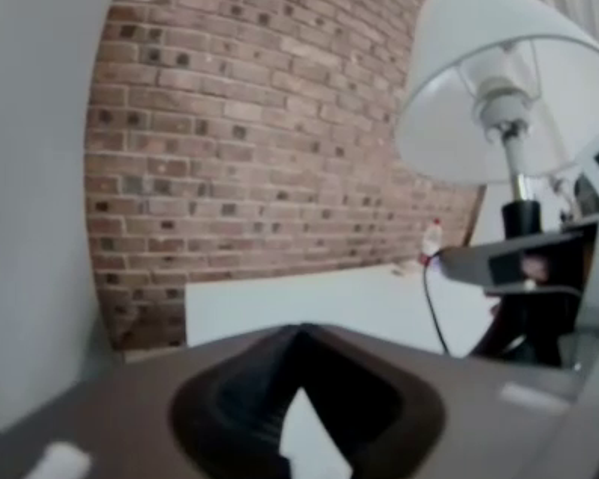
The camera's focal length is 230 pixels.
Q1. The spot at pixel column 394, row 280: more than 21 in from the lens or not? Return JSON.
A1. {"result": true}

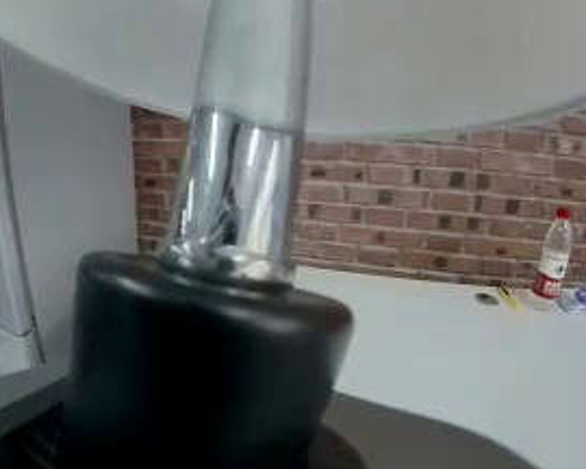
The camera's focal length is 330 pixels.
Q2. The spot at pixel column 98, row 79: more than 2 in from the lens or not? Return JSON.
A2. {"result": true}

